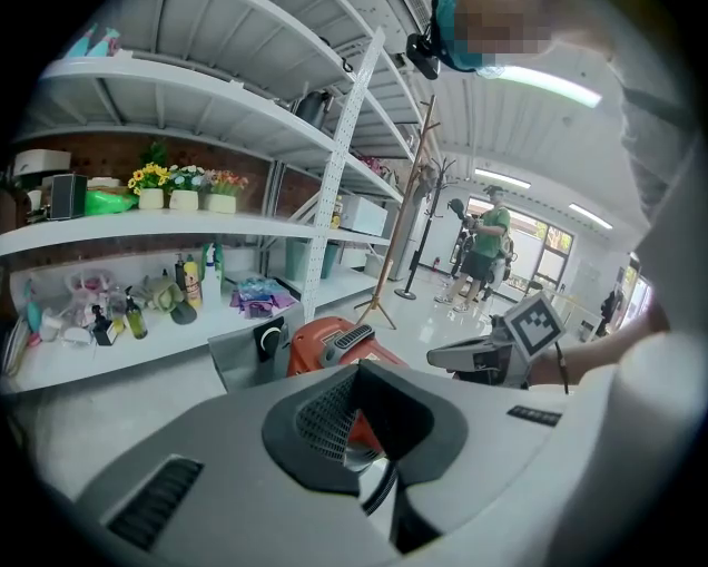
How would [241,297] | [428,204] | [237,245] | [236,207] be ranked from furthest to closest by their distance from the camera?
[428,204] > [237,245] > [236,207] > [241,297]

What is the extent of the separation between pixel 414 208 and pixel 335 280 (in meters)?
1.57

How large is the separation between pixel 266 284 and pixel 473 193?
5.52 metres

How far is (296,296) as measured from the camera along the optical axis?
1.11 meters

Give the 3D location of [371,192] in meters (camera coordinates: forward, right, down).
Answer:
(1.538, 0.167, -0.900)

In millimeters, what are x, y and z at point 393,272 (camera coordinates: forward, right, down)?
(2477, 591, -168)

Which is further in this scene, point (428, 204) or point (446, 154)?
point (446, 154)

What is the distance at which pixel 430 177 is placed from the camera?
877 millimetres

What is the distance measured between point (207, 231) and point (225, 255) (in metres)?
0.72

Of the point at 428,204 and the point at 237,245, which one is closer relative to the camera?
the point at 237,245

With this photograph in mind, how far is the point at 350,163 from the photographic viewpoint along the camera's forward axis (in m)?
0.79

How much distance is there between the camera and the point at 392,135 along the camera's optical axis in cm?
102.7

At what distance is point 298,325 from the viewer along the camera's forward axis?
47.3 centimetres

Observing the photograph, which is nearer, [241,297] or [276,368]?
[276,368]

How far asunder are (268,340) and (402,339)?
3.280ft

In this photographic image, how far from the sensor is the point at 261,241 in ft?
3.72

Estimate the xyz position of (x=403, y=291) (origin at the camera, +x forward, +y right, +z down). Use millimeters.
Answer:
(2131, 642, 101)

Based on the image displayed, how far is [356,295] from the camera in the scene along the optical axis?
1708mm

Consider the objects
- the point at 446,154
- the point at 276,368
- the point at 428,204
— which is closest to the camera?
the point at 276,368

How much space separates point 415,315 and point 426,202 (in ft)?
5.76

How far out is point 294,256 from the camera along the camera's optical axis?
1103 mm

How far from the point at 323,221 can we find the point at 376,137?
1003 millimetres

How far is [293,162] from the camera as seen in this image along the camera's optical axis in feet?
3.26
